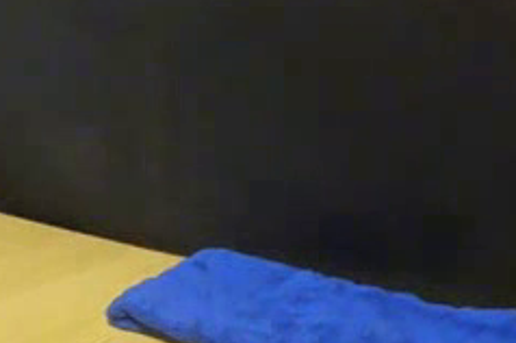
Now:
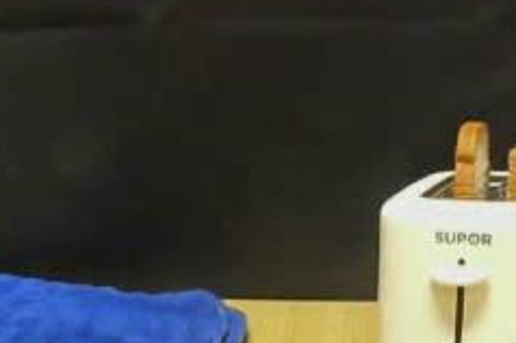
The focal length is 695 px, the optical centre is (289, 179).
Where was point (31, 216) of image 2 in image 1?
[321, 197]
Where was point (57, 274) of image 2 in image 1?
[336, 268]
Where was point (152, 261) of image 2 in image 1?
[461, 270]
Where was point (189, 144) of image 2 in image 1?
out of view
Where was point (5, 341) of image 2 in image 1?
out of view
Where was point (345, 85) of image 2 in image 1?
out of view
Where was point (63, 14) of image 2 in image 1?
out of view
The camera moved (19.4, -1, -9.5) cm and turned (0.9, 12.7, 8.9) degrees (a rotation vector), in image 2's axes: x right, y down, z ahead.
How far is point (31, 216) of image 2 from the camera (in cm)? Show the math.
Match in image 1: (321, 197)
Lens distortion: too large to triangulate
Estimated depth ≈ 81.0 cm
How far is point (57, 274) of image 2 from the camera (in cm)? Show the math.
Match in image 1: (336, 268)
Lens distortion: too large to triangulate
Estimated depth ≈ 82.4 cm
